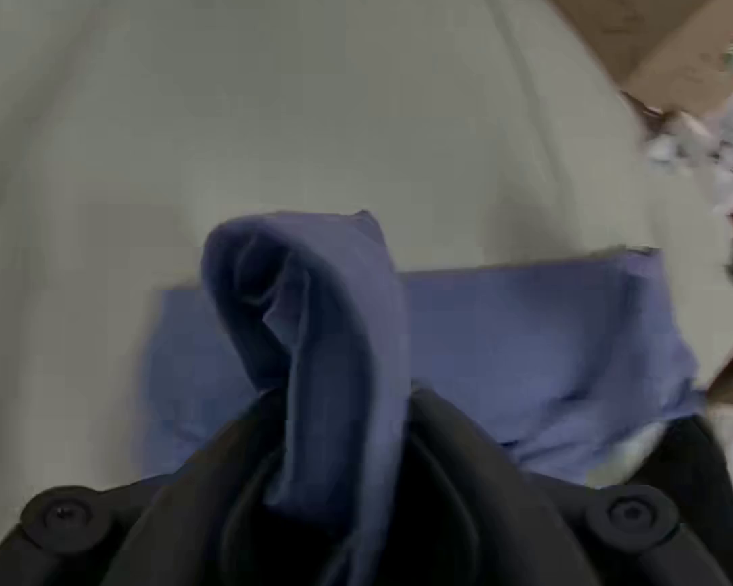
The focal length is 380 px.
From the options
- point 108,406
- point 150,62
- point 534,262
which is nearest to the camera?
point 108,406

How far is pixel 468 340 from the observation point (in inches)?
9.74

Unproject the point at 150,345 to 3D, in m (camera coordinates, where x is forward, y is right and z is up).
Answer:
(0.171, -0.104, -0.031)

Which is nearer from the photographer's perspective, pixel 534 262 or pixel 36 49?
pixel 36 49

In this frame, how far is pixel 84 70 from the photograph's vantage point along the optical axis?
0.606 feet

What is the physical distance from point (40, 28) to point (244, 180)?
8.74 inches

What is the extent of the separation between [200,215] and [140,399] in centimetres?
10.5

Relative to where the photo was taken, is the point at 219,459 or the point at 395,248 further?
the point at 395,248

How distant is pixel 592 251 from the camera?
0.371 m

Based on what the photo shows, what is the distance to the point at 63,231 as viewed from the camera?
0.530 ft

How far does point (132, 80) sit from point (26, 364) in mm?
194

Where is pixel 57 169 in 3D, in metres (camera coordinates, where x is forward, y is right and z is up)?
(0.165, -0.178, 0.061)

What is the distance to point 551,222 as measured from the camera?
0.349 metres

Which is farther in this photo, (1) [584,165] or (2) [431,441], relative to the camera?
(1) [584,165]

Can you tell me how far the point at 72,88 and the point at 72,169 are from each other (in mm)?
69

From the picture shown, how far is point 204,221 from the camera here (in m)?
0.201

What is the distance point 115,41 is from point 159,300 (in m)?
0.204

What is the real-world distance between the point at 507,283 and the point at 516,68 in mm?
355

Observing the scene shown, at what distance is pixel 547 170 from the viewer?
1.245ft

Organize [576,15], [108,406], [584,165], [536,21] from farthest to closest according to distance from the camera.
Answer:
[576,15]
[536,21]
[584,165]
[108,406]

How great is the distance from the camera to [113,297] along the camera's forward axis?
0.168 m

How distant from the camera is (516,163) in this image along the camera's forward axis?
35.5 centimetres

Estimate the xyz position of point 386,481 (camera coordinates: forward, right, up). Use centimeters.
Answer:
(8.1, 0.5, -4.3)
